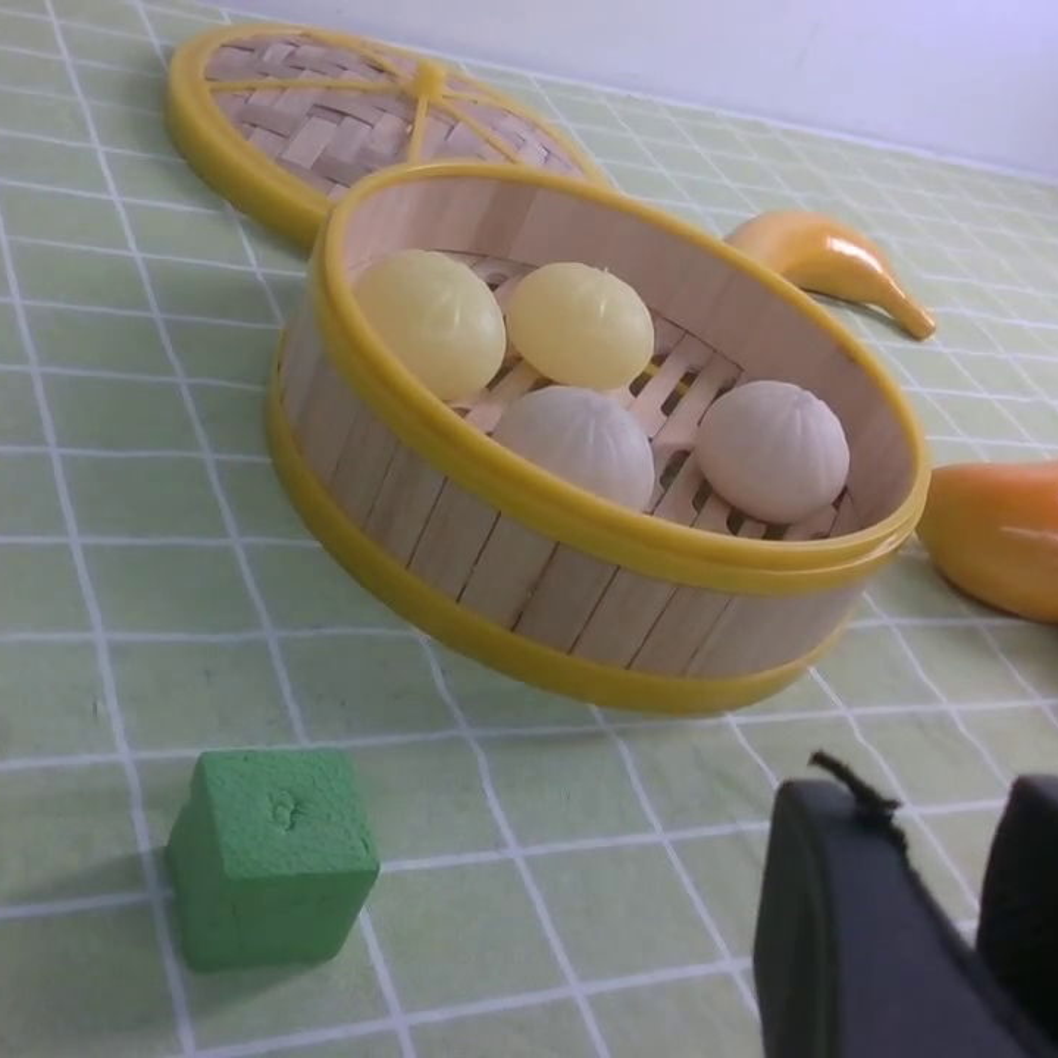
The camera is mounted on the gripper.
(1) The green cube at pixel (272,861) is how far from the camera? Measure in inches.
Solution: 10.7 in
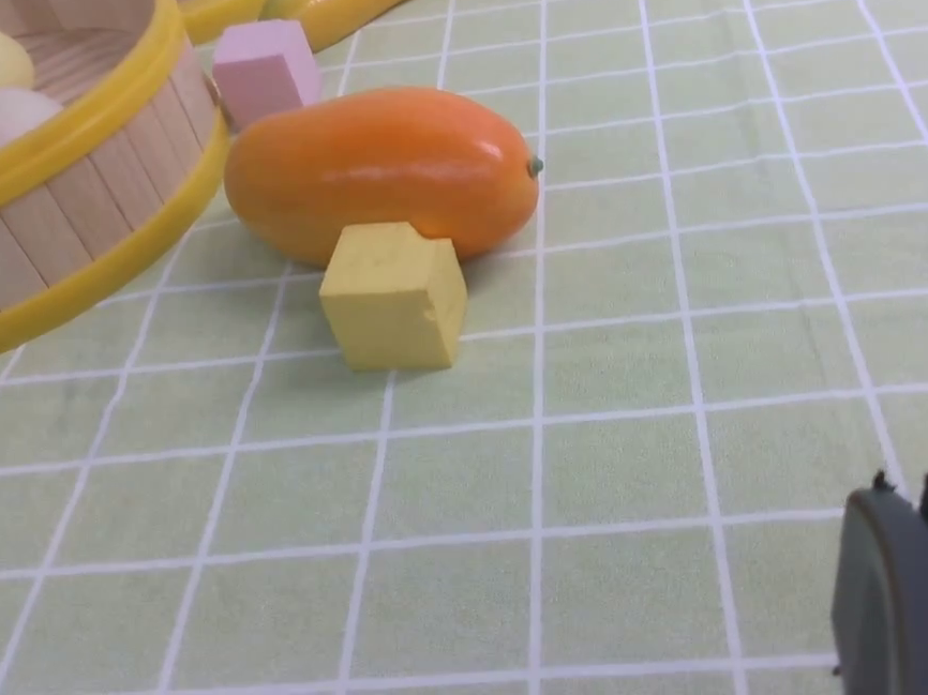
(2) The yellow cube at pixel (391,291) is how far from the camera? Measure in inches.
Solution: 12.1 in
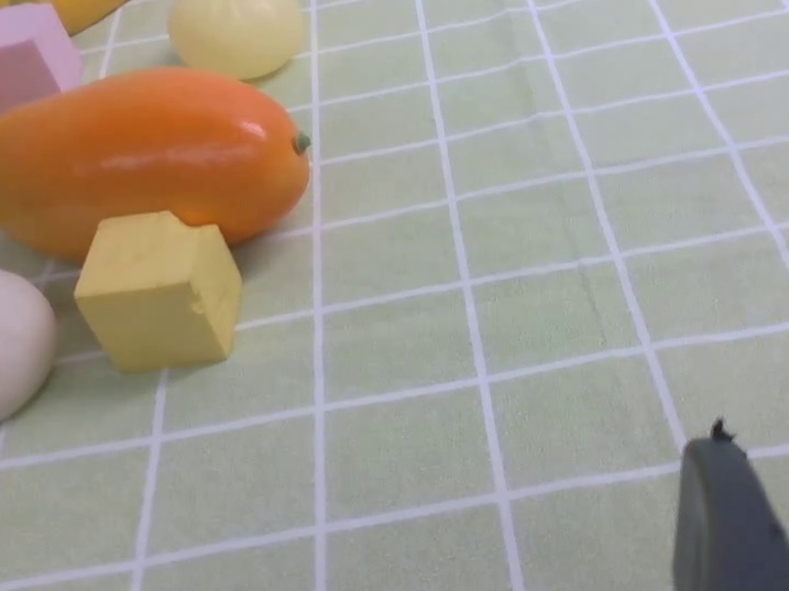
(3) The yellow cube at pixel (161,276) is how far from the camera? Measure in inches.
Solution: 11.8 in
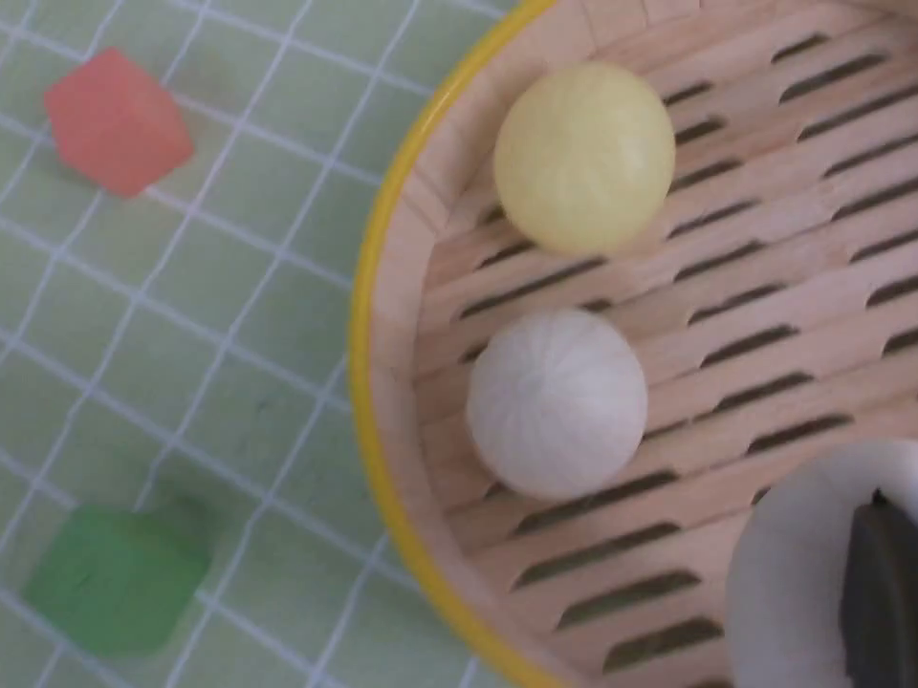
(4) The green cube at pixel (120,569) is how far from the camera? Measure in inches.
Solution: 12.0 in
